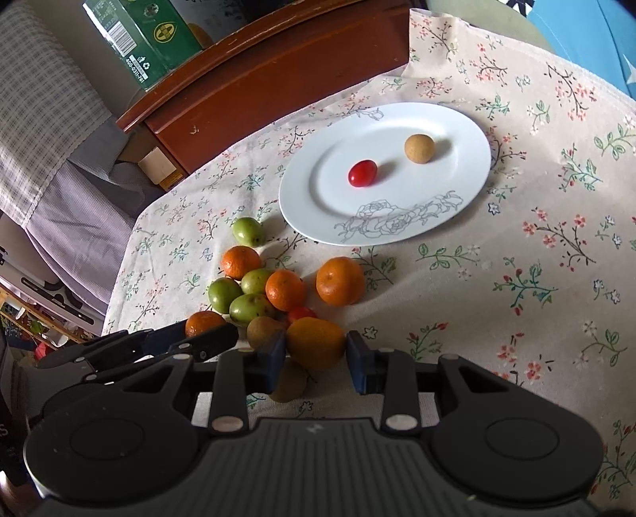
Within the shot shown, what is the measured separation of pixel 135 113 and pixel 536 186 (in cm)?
49.4

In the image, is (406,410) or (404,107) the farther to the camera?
(404,107)

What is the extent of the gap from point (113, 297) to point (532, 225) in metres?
0.497

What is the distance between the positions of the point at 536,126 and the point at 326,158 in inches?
8.84

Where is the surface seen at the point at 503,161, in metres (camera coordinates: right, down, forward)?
(0.166, -0.093, 0.209)

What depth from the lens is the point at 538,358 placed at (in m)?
0.122

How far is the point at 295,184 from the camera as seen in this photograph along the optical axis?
29.0cm

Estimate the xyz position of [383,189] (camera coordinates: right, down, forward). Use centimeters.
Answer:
(6.0, -6.7, 24.5)

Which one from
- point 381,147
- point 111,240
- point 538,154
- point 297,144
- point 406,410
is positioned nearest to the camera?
point 406,410

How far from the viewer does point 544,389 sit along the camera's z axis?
111 mm

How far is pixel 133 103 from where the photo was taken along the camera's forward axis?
652 millimetres

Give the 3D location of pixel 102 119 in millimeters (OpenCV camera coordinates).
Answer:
(-512, -357, 512)

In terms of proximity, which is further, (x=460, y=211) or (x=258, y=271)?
(x=258, y=271)

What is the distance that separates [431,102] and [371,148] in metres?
0.113

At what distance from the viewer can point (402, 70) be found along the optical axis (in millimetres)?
345

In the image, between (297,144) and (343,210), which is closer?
(343,210)

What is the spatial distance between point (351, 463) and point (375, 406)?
11.9cm

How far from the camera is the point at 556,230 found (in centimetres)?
15.5

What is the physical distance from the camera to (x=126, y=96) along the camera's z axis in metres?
0.611

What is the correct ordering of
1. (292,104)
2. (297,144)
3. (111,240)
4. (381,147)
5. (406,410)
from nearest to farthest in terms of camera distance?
(406,410) < (381,147) < (297,144) < (292,104) < (111,240)

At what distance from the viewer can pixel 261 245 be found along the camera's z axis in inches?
10.95

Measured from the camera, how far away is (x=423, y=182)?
0.750 ft

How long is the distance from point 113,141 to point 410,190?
67.2 cm
